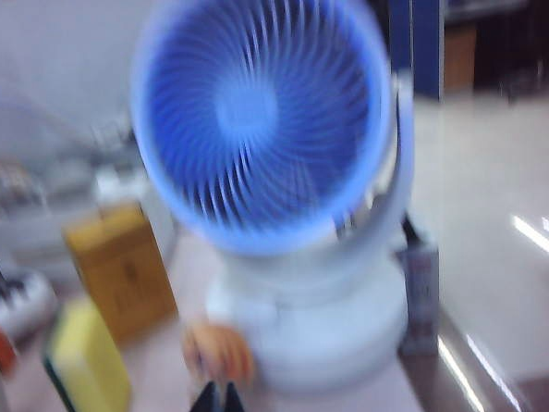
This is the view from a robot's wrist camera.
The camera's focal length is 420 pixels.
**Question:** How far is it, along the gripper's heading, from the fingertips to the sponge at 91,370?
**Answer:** 16.3 cm

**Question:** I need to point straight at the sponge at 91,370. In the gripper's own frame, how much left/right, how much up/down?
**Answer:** 12.9 cm left and 20.0 cm down

